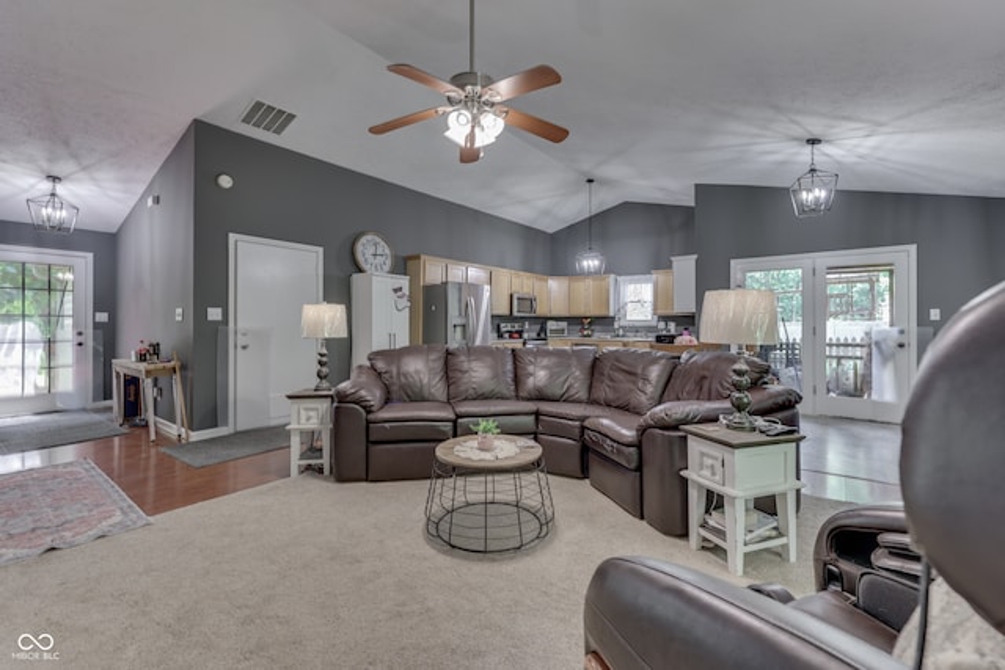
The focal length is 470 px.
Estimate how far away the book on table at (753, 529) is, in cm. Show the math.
Edge pixels: (702, 525), (778, 526)
Real size ≈ 37.7 cm
Size in the image = √((778 − 702)² + (526 − 525)²) = 76 px
Distance = focal length × real size ÷ size in the image = 470 × 37.7 ÷ 76 = 233.1 cm
